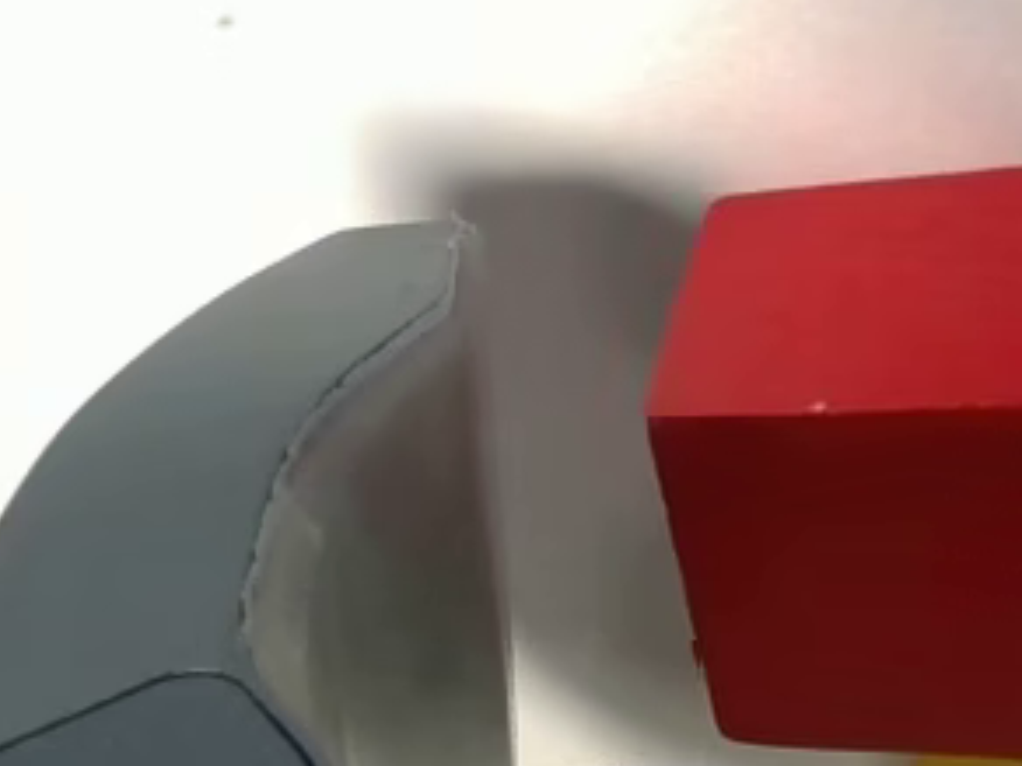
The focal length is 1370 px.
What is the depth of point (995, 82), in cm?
12.9
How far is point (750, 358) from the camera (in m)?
0.117
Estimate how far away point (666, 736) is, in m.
0.193
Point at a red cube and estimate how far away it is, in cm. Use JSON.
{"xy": [908, 410], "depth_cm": 10.6}
